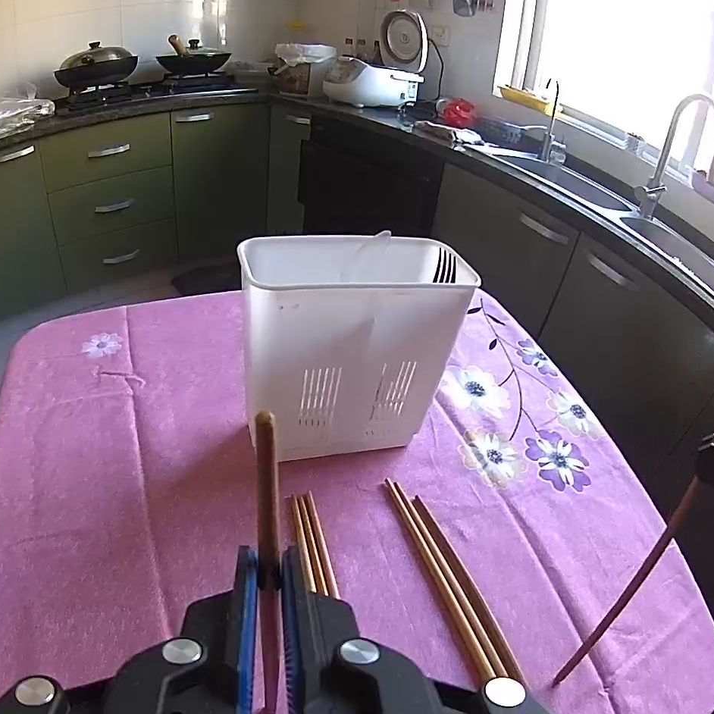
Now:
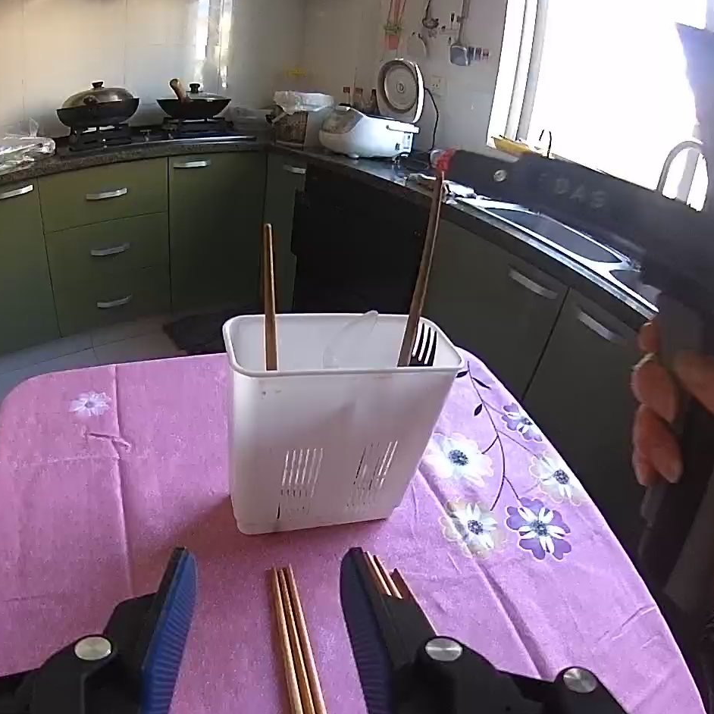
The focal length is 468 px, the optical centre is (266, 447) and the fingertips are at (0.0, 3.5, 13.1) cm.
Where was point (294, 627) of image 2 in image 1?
[316, 554]
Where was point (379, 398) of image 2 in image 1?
[397, 315]
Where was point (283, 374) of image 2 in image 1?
[300, 288]
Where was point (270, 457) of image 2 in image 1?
[289, 378]
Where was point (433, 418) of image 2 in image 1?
[450, 342]
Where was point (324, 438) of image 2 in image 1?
[343, 356]
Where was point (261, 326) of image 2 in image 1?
[275, 246]
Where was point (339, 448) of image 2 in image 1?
[357, 369]
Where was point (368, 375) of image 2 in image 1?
[386, 290]
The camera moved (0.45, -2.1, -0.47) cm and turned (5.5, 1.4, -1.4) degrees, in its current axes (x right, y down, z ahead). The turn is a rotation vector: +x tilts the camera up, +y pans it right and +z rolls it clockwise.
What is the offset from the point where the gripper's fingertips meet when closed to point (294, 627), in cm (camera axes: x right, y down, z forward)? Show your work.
Same point in image 1: (316, 554)
Lens distortion: too large to triangulate
Depth by eye ~ 30.3 cm
Right of the camera ~ 1.9 cm
Down from the camera ~ 12.3 cm
From the fingertips = (right, down, depth) - fingertips = (1.9, 12.3, 30.3) - (0.0, 3.5, 13.1) = (1.9, 8.8, 17.2) cm
If I closed now, would that point be between the fingertips? no
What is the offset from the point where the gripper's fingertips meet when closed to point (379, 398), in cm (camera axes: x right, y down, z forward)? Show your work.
Same point in image 1: (397, 315)
Lens distortion: too large to triangulate
Depth by eye ~ 27.1 cm
Right of the camera ~ 6.7 cm
Down from the camera ~ -2.9 cm
From the fingertips = (right, down, depth) - fingertips = (6.7, -2.9, 27.1) - (0.0, 3.5, 13.1) = (6.7, -6.4, 14.0) cm
If I closed now, would that point be between the fingertips? no
